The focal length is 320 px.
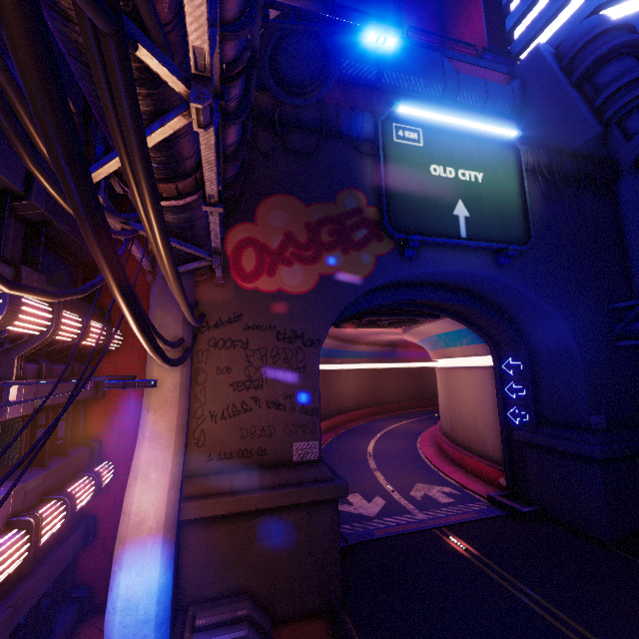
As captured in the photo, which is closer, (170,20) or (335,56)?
(170,20)

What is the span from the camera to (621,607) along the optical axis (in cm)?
1041

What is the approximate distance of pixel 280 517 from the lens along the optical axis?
10336mm

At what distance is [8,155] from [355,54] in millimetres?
16463

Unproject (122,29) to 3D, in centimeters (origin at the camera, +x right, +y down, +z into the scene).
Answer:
(-140, -206, 227)

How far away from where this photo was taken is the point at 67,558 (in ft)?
30.5

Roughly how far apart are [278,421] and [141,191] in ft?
30.5

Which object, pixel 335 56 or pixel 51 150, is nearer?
pixel 51 150

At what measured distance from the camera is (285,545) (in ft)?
33.6

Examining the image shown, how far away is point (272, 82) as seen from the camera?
10.2 m

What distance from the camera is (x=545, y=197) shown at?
629 inches

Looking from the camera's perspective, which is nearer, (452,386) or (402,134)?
(402,134)

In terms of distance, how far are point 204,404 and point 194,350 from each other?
1829 mm

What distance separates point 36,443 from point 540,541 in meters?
19.1

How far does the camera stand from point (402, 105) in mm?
13258

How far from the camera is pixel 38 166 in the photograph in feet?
9.73

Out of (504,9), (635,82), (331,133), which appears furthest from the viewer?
(504,9)

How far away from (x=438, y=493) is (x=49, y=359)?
21114 millimetres

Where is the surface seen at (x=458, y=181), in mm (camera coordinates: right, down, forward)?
(6239, -6195, 14312)

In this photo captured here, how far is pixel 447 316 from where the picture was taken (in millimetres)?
19516

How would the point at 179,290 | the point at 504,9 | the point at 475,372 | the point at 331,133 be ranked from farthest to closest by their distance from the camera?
the point at 504,9 → the point at 475,372 → the point at 331,133 → the point at 179,290

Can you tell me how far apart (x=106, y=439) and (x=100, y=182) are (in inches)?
389

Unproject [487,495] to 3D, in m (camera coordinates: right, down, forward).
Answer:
(9.82, 10.28, 18.64)
